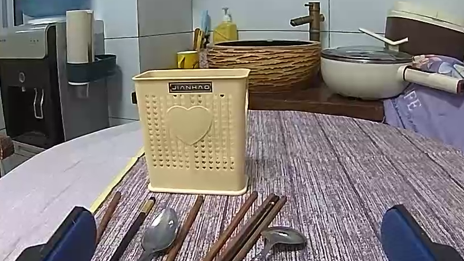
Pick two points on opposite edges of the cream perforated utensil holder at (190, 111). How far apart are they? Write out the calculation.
True size ≈ 13.0 cm
Edges: (143, 131), (245, 131)
Size in the image = 245 - 143 = 102 px
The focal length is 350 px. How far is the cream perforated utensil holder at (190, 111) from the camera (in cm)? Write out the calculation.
Distance from the camera = focal length * true size / size in the image = 350 * 13.0 / 102 = 44.6 cm
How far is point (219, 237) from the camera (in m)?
0.350
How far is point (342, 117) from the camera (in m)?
0.776
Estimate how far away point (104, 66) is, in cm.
109.6
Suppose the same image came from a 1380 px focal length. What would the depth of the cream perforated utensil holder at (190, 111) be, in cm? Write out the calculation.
Distance from the camera = focal length * true size / size in the image = 1380 * 13.0 / 102 = 175.9 cm
